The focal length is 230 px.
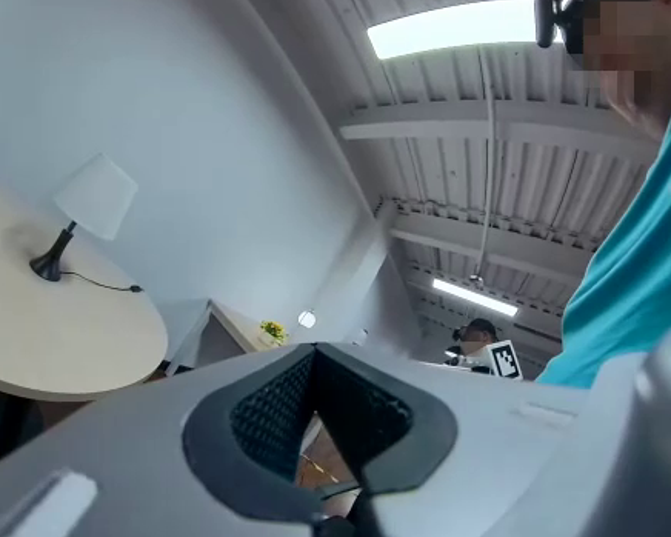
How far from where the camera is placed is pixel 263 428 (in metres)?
0.074

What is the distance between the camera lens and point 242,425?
0.212 feet

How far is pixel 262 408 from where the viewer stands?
0.073 metres

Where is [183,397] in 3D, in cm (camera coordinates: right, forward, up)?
(-4.5, 6.0, -4.3)

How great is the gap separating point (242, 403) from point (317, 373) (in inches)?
1.75

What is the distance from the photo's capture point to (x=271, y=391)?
0.077m

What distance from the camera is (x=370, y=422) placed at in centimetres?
8.0

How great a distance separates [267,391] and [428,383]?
0.180ft

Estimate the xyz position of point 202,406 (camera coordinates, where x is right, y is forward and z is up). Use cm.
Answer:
(-3.7, 5.8, -4.3)

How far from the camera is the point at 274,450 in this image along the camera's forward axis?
0.261 feet

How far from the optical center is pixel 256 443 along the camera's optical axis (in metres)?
0.071

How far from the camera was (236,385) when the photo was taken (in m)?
0.071

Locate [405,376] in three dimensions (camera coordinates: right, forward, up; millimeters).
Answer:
(26, 82, -39)

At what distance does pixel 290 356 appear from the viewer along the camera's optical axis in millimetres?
96
